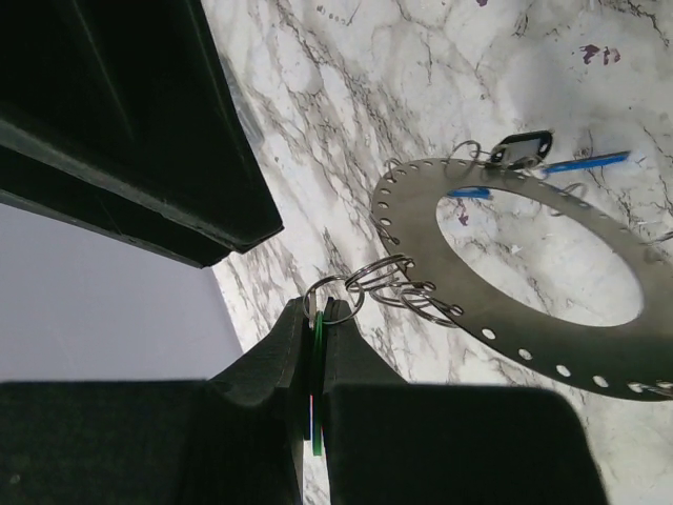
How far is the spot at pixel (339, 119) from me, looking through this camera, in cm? That's 39.2 cm.
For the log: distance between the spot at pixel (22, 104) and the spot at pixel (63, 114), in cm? I'd say 0.6 cm.
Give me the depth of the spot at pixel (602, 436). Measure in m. About 0.301 m.
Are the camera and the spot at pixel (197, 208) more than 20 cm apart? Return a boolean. False
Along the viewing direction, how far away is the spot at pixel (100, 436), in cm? Estimated at 3.2 cm.
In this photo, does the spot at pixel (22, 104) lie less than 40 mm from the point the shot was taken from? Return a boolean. False
